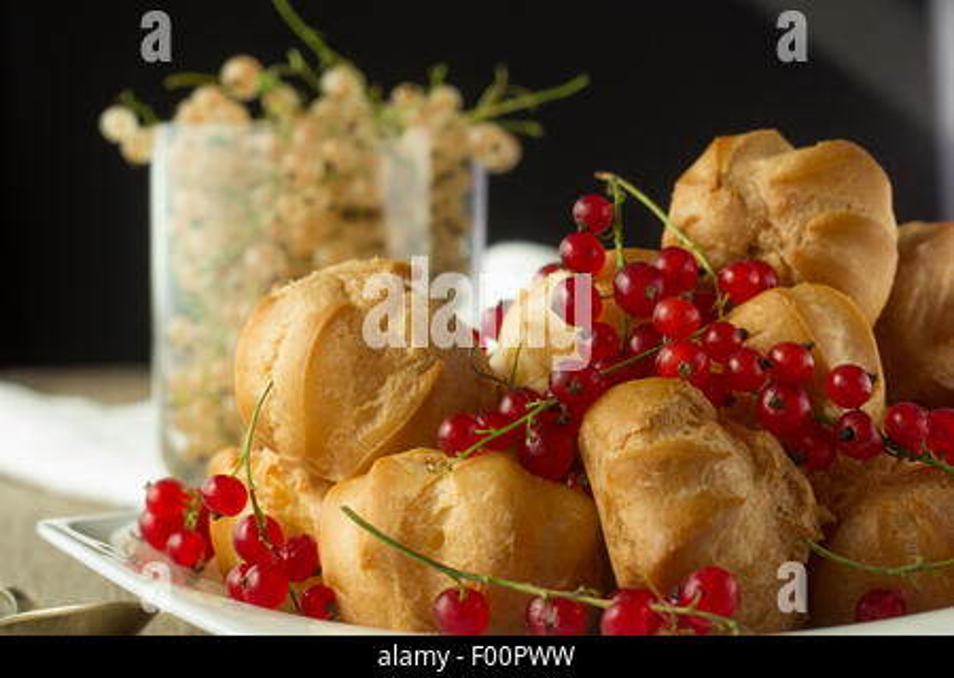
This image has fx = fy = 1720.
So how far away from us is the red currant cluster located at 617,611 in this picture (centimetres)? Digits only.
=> 26.7
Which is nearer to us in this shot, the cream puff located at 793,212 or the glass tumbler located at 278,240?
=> cream puff
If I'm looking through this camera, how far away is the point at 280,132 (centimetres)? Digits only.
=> 48.8
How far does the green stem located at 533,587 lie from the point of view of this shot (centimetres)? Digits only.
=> 27.0
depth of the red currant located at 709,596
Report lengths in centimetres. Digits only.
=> 26.7
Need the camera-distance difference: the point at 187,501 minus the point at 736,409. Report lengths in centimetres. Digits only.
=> 4.8
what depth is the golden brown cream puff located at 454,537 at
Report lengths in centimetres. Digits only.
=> 29.1
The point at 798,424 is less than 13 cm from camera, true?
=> no
